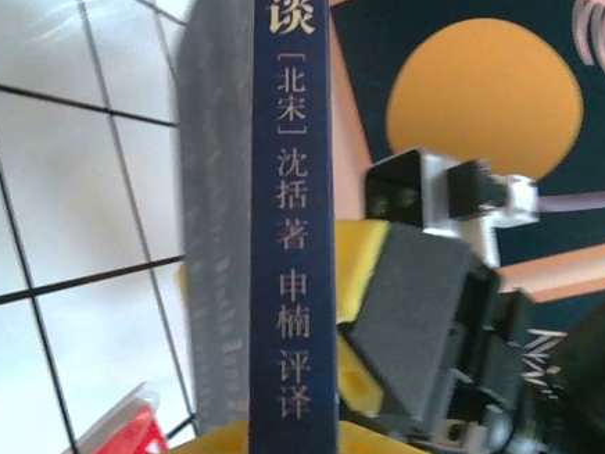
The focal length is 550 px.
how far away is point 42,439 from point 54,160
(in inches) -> Around 5.5 inches
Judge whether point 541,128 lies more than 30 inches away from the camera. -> No
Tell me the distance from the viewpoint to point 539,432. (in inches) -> Around 8.3 inches
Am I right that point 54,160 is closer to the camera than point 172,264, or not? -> Yes
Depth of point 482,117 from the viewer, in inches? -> Around 21.6 inches
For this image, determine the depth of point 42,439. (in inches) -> Around 9.1 inches
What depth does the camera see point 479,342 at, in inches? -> Around 7.0 inches
